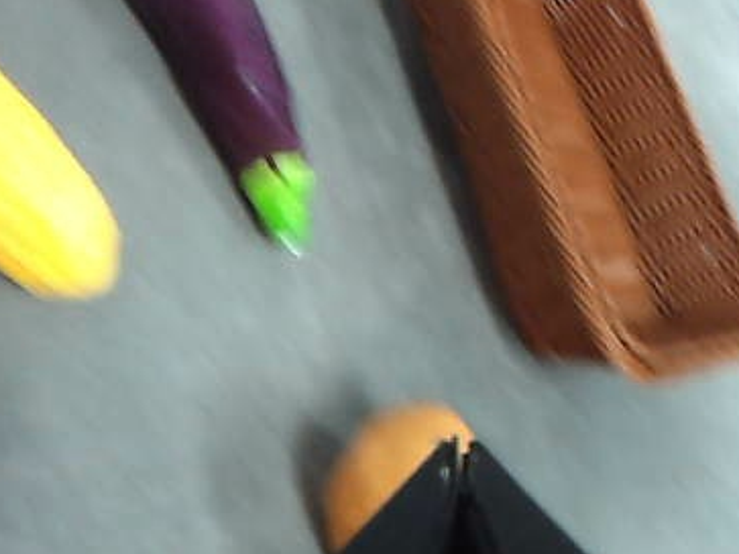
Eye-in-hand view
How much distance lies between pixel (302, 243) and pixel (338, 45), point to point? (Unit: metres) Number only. 0.118
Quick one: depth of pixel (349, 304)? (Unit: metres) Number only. 0.372
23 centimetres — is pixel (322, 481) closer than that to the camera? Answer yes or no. no
